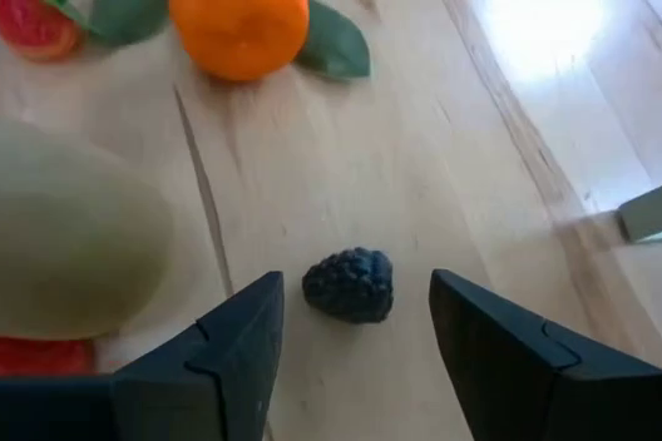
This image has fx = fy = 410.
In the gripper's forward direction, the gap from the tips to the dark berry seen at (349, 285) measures 0.9 cm.
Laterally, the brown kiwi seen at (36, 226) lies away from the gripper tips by 7.2 cm left.
